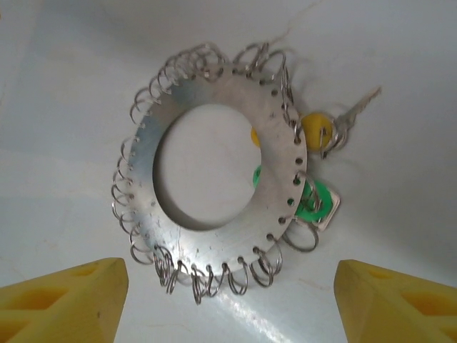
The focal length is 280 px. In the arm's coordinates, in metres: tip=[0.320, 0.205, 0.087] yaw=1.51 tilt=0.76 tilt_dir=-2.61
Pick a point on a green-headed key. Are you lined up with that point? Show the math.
Green-headed key: pixel (314, 199)
Where the gripper would land if it went straight down: (292, 247)
Offset right in the picture ≈ 0.014 m
Offset up in the picture ≈ 0.027 m
Picture right, in the arm's axes = (cos(yaw), sin(yaw)) = (cos(1.51), sin(1.51)) = (0.061, 0.998)
Picture up, in the arm's axes = (-sin(yaw), cos(yaw)) = (-0.998, 0.061)
Move = offset right * picture right + offset up * picture up = 0.014 * (0.061, 0.998) + 0.027 * (-0.998, 0.061) = (-0.026, 0.016) m
Target = tip + move = (0.320, 0.205) + (-0.026, 0.016) = (0.294, 0.221) m
Distance to move = sqrt((-0.026)^2 + 0.016^2) = 0.031 m
Lined up (within 0.02 m)? 0.031 >= 0.02, so no
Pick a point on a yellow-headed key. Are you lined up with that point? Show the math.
Yellow-headed key: pixel (318, 130)
Where the gripper would land if it went straight down: (292, 247)
Offset right in the picture ≈ 0.018 m
Offset up in the picture ≈ 0.064 m
Picture right, in the arm's axes = (cos(yaw), sin(yaw)) = (cos(1.51), sin(1.51)) = (0.061, 0.998)
Picture up, in the arm's axes = (-sin(yaw), cos(yaw)) = (-0.998, 0.061)
Move = offset right * picture right + offset up * picture up = 0.018 * (0.061, 0.998) + 0.064 * (-0.998, 0.061) = (-0.063, 0.022) m
Target = tip + move = (0.320, 0.205) + (-0.063, 0.022) = (0.257, 0.227) m
Distance to move = sqrt((-0.063)^2 + 0.022^2) = 0.067 m
Lined up (within 0.02 m)? 0.067 >= 0.02, so no
